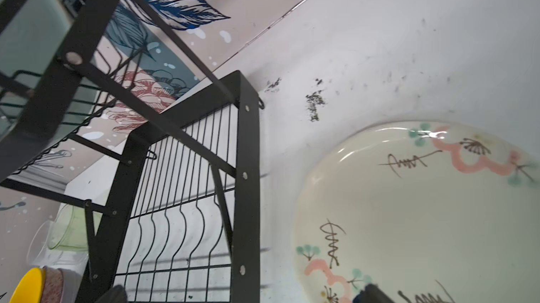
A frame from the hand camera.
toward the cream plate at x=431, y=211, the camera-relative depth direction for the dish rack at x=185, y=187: closer
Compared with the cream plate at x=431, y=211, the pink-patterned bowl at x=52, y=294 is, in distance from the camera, farther.
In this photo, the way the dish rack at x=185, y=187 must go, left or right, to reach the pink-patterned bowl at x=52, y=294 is left.
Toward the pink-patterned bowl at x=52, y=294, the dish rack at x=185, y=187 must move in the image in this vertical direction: down.
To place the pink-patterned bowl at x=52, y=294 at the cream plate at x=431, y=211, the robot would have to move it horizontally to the right in the image.
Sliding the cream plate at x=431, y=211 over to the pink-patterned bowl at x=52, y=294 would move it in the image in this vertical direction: down.
